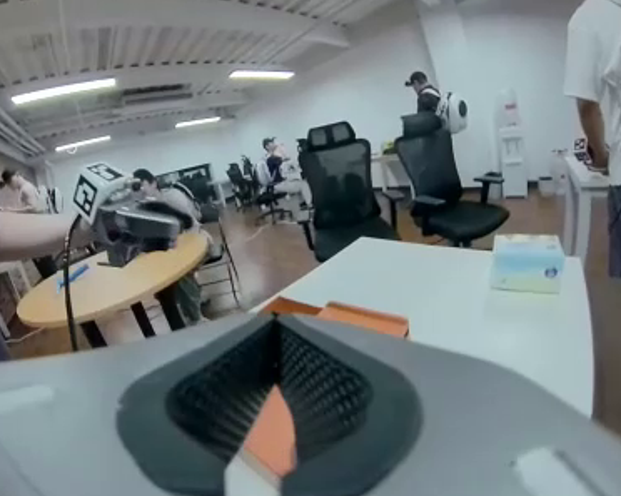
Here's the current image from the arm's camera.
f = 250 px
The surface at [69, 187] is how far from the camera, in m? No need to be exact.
Roughly 3.44 meters.
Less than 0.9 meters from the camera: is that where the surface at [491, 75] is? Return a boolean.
false
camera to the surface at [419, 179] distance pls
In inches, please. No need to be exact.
Roughly 60 inches.
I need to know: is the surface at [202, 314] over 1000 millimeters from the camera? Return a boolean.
true
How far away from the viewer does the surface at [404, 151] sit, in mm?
1496 millimeters, roughly.
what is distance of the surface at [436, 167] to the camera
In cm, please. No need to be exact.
It's roughly 153 centimeters from the lens.
